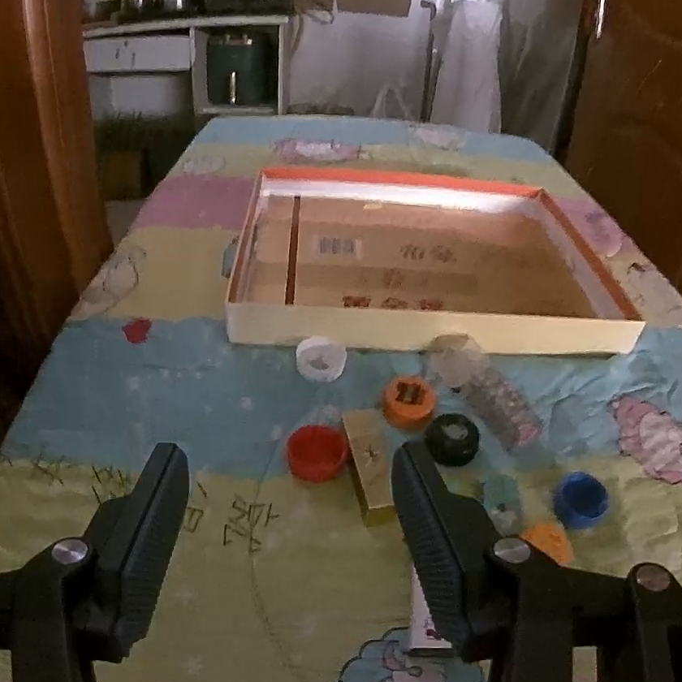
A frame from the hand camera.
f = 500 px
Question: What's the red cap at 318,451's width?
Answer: about 3.2 centimeters

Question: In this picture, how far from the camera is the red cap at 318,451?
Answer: about 24.7 centimeters

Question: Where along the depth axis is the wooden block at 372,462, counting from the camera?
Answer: about 23.6 centimeters

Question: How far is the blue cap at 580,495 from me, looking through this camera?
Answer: about 22.0 centimeters

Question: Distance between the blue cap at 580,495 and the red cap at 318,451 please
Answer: about 14.3 centimeters

